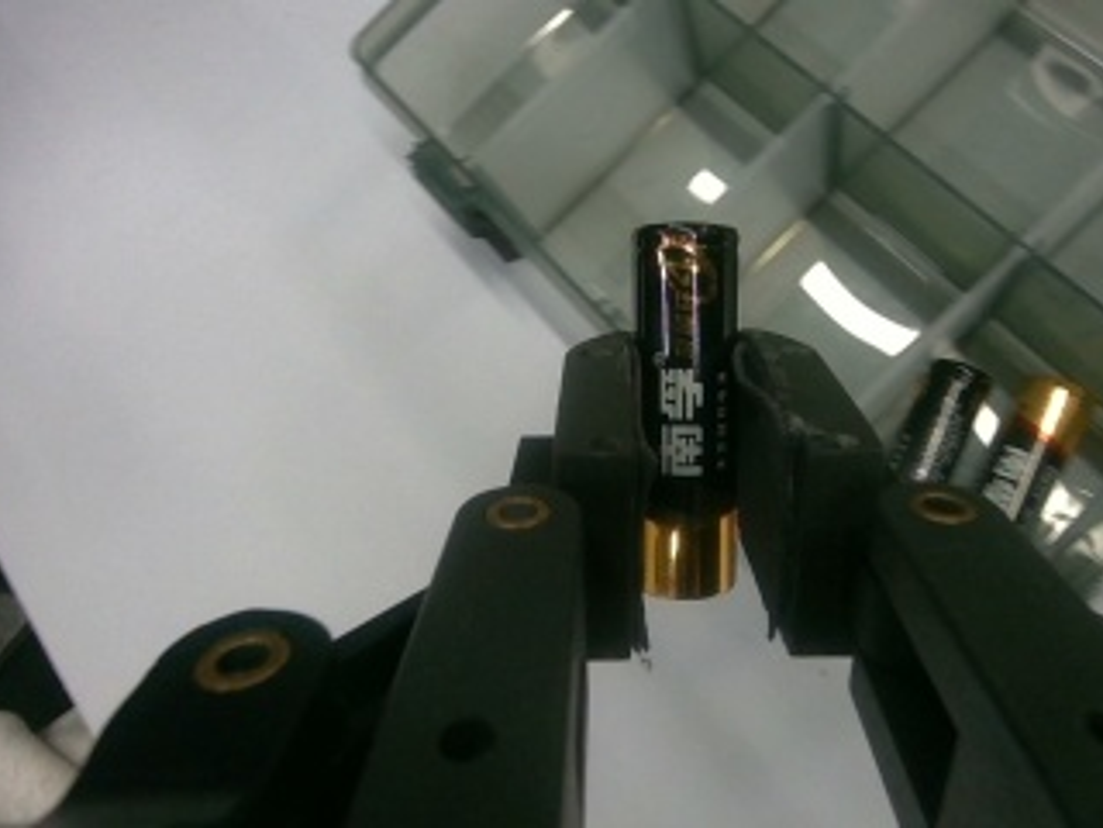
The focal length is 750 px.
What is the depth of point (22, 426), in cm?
24.0
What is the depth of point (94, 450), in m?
0.230
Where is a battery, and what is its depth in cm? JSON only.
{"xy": [939, 426], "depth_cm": 15.8}
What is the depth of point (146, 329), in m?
0.233
